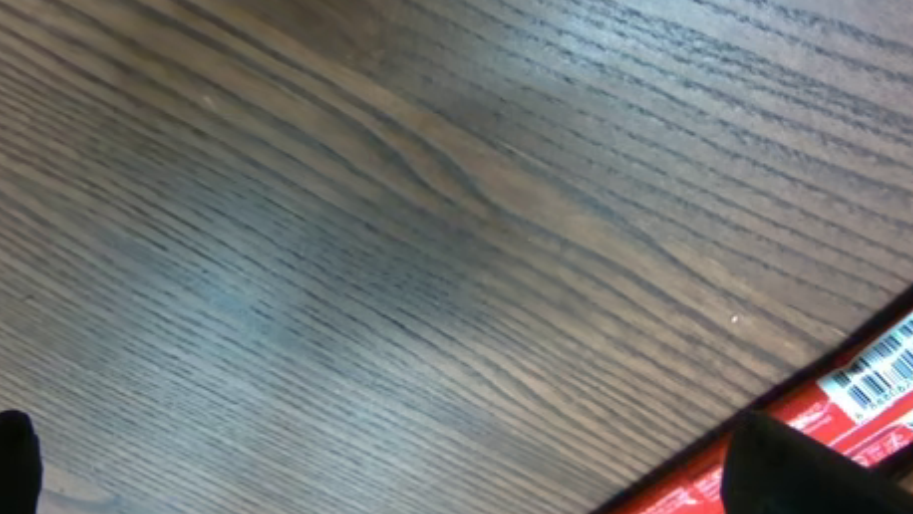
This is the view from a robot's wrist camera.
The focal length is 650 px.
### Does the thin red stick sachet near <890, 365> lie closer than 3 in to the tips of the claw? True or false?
False

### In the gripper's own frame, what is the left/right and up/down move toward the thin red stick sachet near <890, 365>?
Right by 5.3 in / down by 1.4 in

